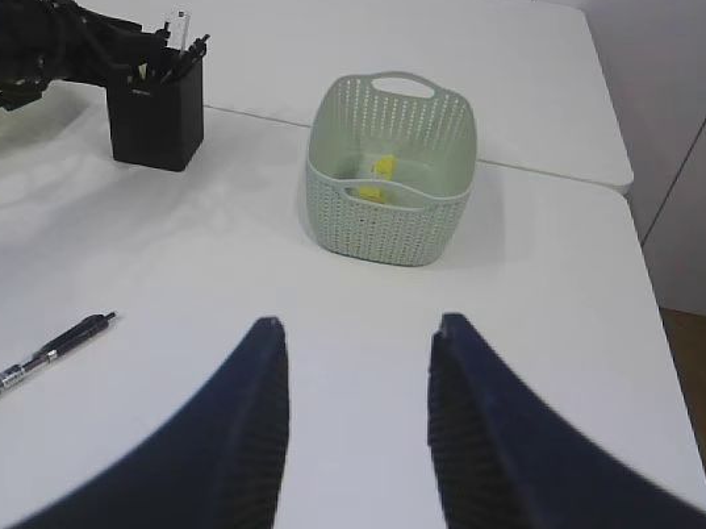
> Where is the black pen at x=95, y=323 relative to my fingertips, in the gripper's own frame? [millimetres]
194 left / 219 down / 319 forward
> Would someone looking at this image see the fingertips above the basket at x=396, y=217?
no
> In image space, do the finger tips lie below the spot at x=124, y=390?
no
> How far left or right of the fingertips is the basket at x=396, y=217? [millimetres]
41 right
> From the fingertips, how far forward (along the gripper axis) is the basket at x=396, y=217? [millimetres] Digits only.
394
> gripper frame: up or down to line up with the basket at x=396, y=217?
down
